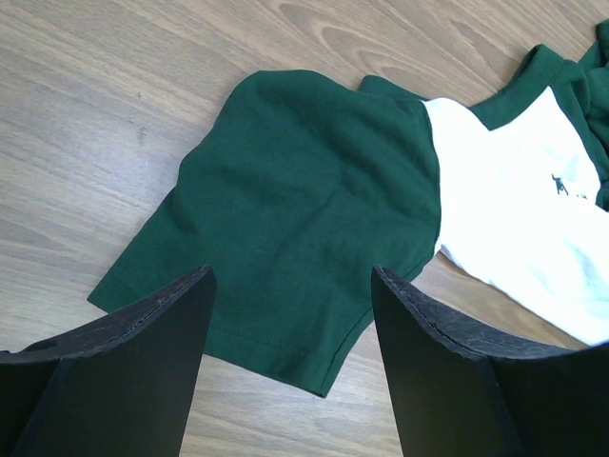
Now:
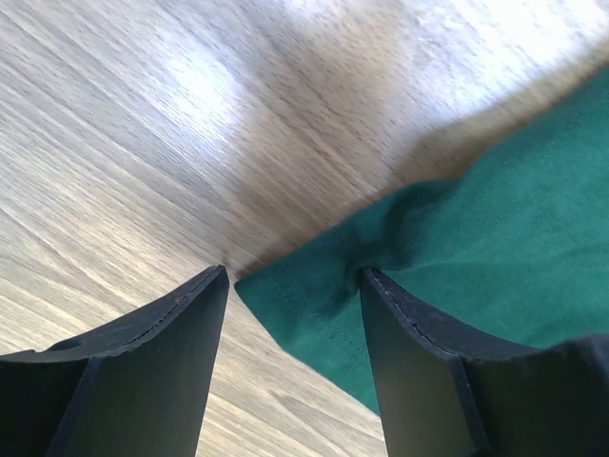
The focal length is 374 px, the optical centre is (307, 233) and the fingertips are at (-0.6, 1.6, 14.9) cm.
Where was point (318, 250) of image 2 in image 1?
[139, 251]
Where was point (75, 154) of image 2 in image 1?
out of view
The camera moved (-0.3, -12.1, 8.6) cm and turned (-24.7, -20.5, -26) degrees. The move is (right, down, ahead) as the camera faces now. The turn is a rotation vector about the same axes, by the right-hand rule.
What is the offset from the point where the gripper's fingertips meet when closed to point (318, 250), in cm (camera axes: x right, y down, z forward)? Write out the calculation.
In image 1: (139, 251)
Lens distortion: small
With the camera's turn undone = (139, 251) rotated by (24.7, 20.5, 26) degrees = (317, 43)
Parallax in y = 43 - 250 = -207 px
Pixels from centre = 43 - 233 = -190 px
Depth = (focal length * move down - pixels from centre * move ahead) / parallax = (374 * (-12.1) - (-190) * 8.6) / (-207) = (-4525.4 - (-1634)) / (-207) = -2891.4 / (-207) = 14.0 cm
Right of the camera = (x - centre x) * depth / focal length = (318 - 307) * 14.0 / 374 = 0.4 cm
Down from the camera = (y - centre y) * depth / focal length = (250 - 233) * 14.0 / 374 = 0.6 cm
From the fingertips = (right, down, depth) - fingertips = (0.4, 0.6, 14.0) - (-0.6, 1.6, 14.9) = (1.0, -1.0, -0.9) cm
If I closed now, would that point be between the fingertips? maybe
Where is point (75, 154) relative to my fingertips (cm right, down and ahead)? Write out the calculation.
In image 1: out of view, so can't triangulate
Depth by eye ~ 13.6 cm
Right of the camera = (x - centre x) * depth / focal length = (75 - 307) * 13.6 / 374 = -8.4 cm
Down from the camera = (y - centre y) * depth / focal length = (154 - 233) * 13.6 / 374 = -2.9 cm
From the fingertips = (right, down, depth) - fingertips = (-8.4, -2.9, 13.6) - (-0.6, 1.6, 14.9) = (-7.8, -4.5, -1.3) cm
If I closed now, would that point be between the fingertips? no
